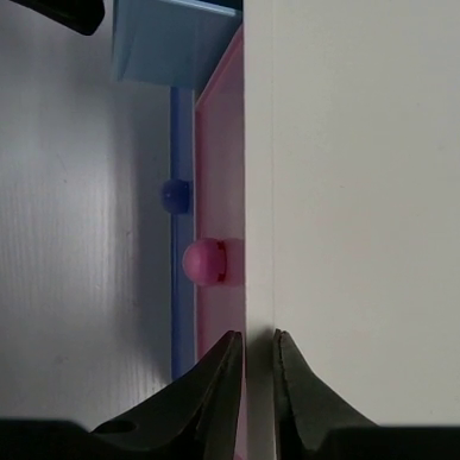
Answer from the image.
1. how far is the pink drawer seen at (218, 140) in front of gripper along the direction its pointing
The pink drawer seen at (218, 140) is 2.8 in ahead.
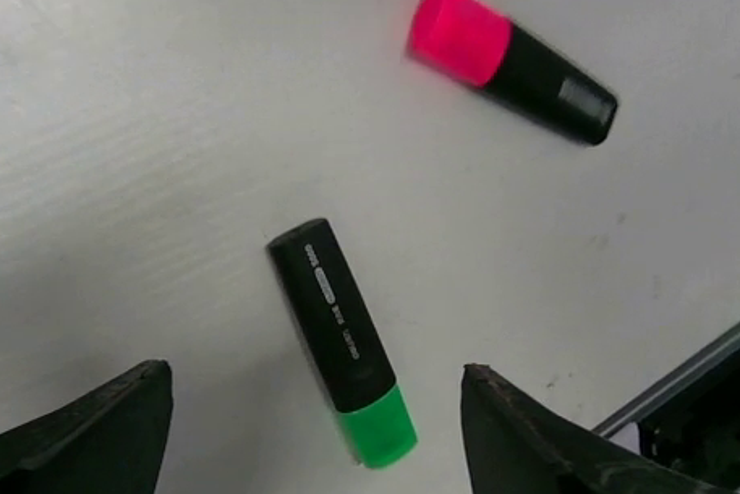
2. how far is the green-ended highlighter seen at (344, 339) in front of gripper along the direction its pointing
The green-ended highlighter seen at (344, 339) is 2.3 in ahead.
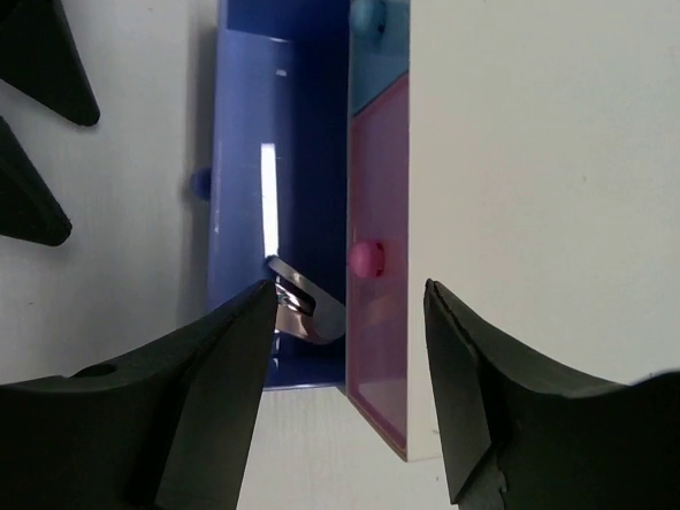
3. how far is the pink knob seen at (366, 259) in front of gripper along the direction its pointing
The pink knob seen at (366, 259) is 1.5 in ahead.
